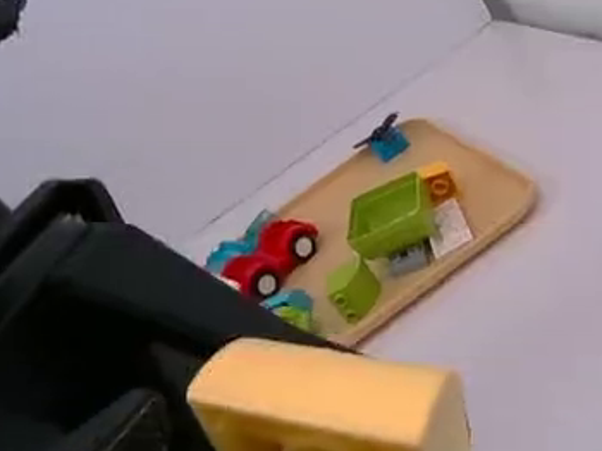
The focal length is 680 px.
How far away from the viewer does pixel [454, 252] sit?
Somewhere near 493 mm.

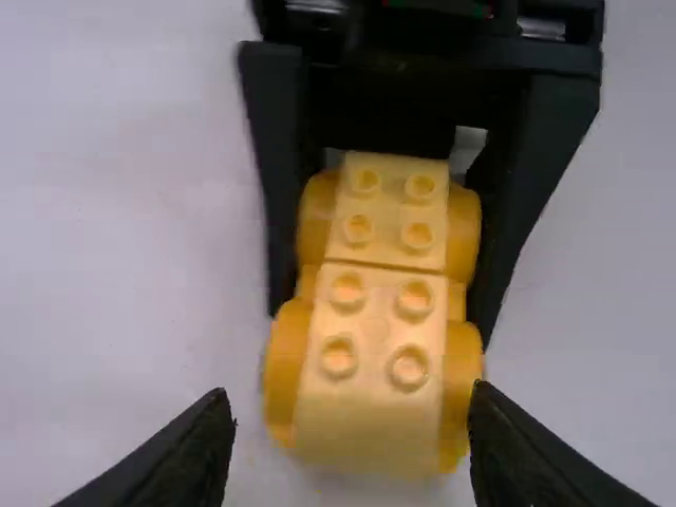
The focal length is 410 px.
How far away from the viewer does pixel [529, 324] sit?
Somewhere near 146 mm.

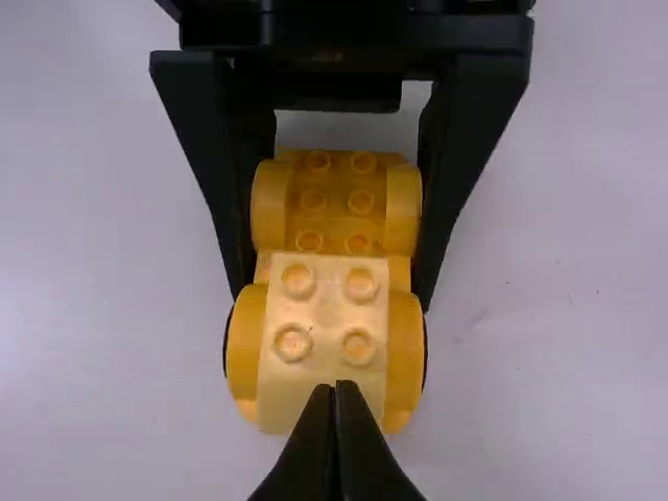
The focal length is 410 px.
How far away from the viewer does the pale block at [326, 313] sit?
Somewhere near 104 mm.

